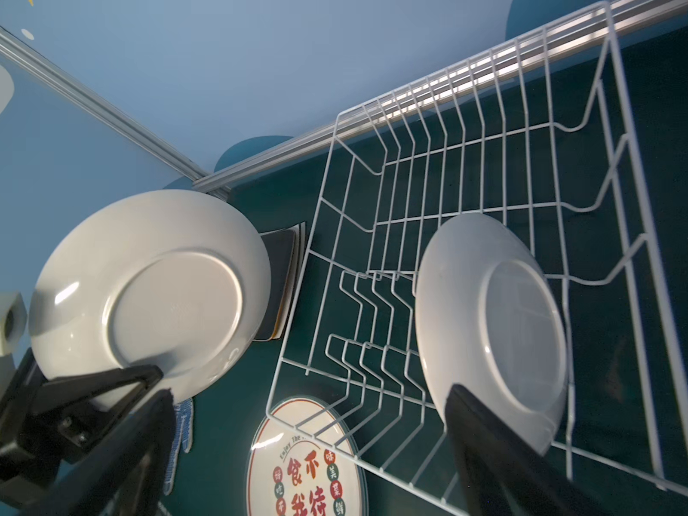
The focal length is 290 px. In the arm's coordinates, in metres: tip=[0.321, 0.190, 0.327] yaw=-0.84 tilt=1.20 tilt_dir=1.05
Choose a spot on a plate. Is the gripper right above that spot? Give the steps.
Plate: at (299, 477)
Going straight down, the gripper lands at: (491, 434)
Gap right in the picture ≈ -0.253 m
Gap up in the picture ≈ -0.038 m
Picture right, in the arm's axes = (cos(yaw), sin(yaw)) = (cos(-0.84), sin(-0.84)) = (0.667, -0.745)
Picture up, in the arm's axes = (-sin(yaw), cos(yaw)) = (0.745, 0.667)
Move = gap right * picture right + gap up * picture up = -0.253 * (0.667, -0.745) + (-0.038) * (0.745, 0.667) = (-0.197, 0.163) m
Goal = tip + move = (0.321, 0.190) + (-0.197, 0.163) = (0.124, 0.353) m
Length of the move = sqrt((-0.197)^2 + 0.163^2) = 0.256 m
Lined up (within 0.02 m)? 0.256 >= 0.02, so no
